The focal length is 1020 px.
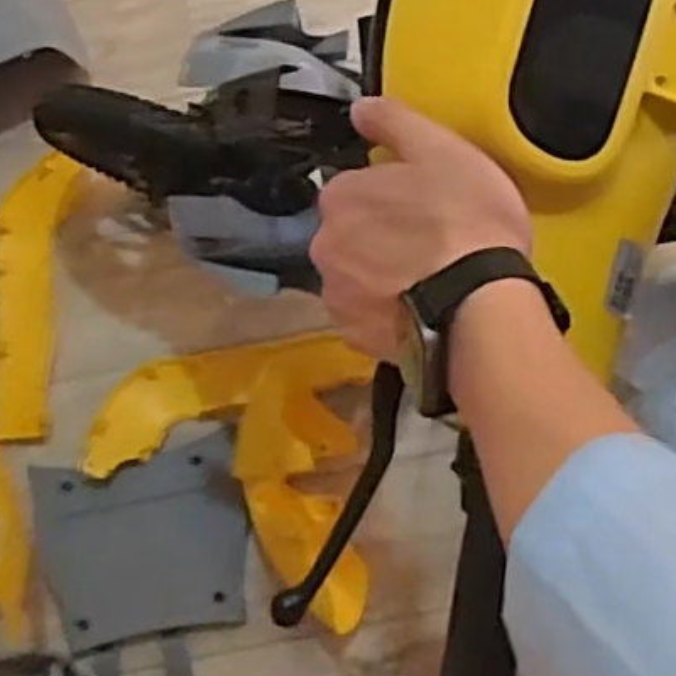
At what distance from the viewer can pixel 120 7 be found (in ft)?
5.191

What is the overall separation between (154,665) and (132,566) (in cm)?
12.6

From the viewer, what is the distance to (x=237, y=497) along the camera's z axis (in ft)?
4.624

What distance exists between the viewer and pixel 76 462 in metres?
1.423

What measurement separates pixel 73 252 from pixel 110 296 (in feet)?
0.272

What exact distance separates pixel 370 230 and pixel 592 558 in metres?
0.193

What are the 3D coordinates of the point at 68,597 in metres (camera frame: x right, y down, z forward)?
(-0.357, 0.339, 1.390)

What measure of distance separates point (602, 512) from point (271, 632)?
44.89 inches

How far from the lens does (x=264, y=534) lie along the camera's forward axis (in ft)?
4.423

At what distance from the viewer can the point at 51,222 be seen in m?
1.461

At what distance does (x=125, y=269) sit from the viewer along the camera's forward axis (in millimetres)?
1485

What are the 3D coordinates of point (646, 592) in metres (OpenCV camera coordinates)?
(0.081, 0.066, 0.278)

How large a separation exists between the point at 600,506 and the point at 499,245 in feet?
0.485

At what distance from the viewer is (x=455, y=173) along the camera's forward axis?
16.95 inches

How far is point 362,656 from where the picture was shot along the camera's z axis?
138.0 cm

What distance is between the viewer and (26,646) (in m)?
1.363

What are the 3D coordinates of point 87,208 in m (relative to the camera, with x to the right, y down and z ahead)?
(-0.368, -0.191, 1.482)
